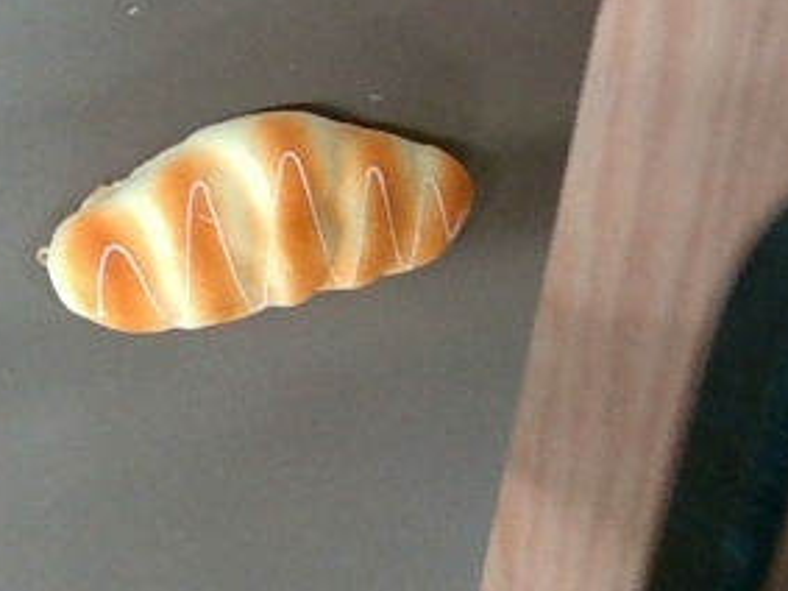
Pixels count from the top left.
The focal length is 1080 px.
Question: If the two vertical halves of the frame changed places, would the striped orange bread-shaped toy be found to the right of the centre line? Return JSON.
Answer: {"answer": "yes"}

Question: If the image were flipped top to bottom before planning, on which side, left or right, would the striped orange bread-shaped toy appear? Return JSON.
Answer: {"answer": "left"}

